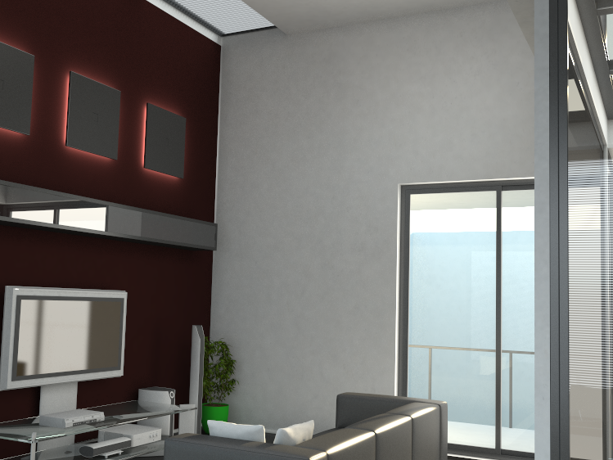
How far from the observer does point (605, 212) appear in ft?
8.21

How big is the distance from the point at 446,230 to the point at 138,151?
3.23 metres

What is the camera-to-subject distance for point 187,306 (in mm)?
8027

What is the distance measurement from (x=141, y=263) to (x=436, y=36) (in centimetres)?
384

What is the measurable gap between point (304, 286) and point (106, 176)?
97.3 inches

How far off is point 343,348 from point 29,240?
3.42 metres

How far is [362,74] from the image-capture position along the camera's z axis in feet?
26.0

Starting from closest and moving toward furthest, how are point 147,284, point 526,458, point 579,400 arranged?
point 579,400, point 526,458, point 147,284

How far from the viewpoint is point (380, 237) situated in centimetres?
765

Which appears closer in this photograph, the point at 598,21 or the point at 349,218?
the point at 598,21

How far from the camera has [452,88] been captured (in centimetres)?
749

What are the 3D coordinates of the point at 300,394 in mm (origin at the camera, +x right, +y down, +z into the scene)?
(-64, 1787, 7854)

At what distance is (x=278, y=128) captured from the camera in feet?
27.2

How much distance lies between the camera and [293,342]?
26.1 ft

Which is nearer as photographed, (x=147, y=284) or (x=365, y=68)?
(x=147, y=284)

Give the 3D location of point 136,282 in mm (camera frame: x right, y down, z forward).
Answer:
(-1711, 531, 7215)

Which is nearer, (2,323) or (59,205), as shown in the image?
(2,323)

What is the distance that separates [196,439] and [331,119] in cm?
476

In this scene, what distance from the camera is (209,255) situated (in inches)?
333

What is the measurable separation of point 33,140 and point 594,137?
4803 millimetres

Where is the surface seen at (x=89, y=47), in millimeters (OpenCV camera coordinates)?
(-2015, -1692, 6663)

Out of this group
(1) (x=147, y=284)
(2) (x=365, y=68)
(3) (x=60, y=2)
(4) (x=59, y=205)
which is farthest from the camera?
(2) (x=365, y=68)

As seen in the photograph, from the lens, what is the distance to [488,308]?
721 cm
